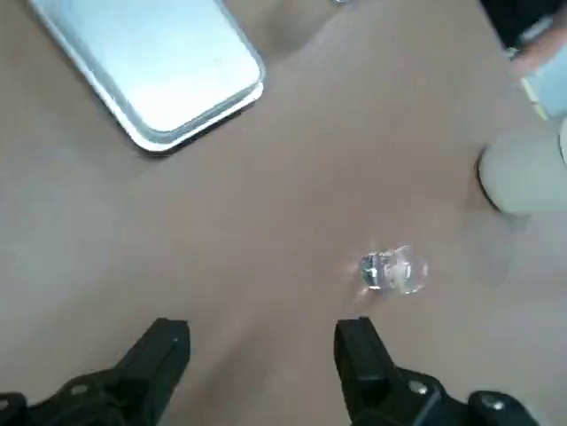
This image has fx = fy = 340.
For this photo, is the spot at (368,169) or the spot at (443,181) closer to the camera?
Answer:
The spot at (368,169), I think.
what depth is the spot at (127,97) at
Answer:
The depth is 28.0 cm.
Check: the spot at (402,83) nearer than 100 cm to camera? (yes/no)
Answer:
yes
